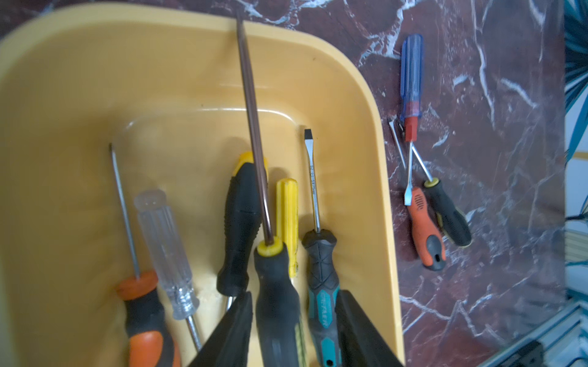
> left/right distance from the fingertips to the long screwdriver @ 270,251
Left by 1.1 cm
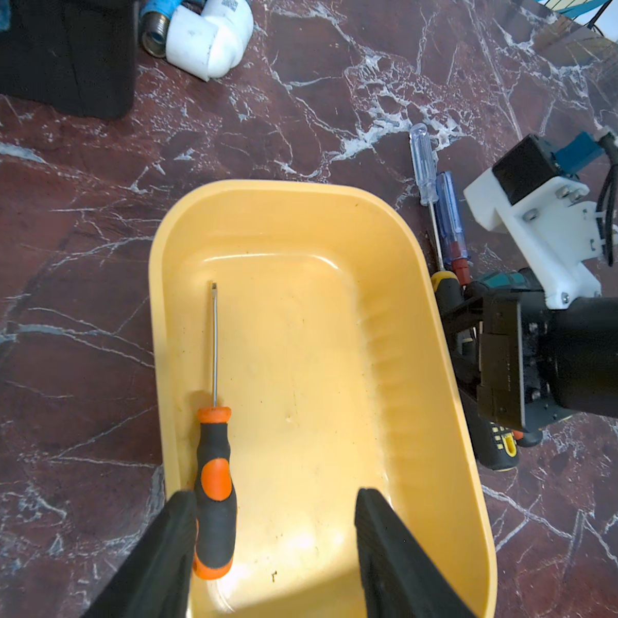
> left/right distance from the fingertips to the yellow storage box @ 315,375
Right by 2.9 cm
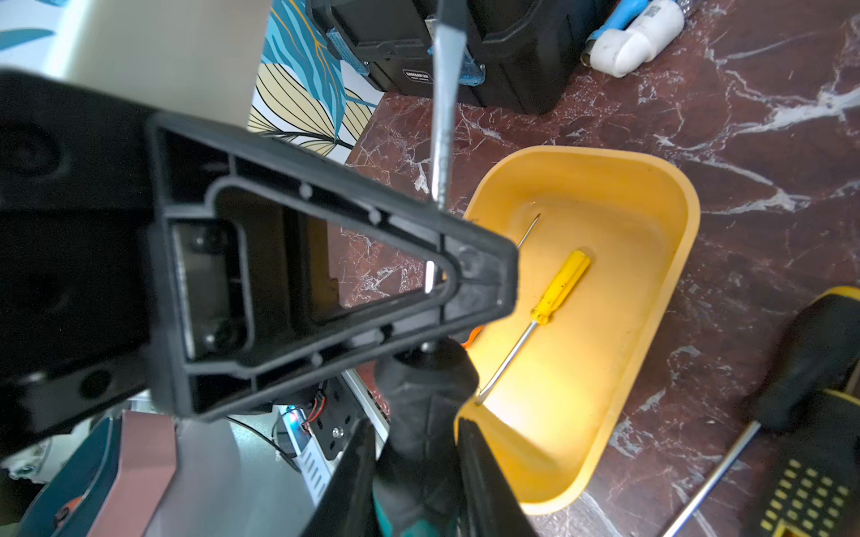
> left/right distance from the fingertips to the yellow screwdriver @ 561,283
Right by 11.6 cm
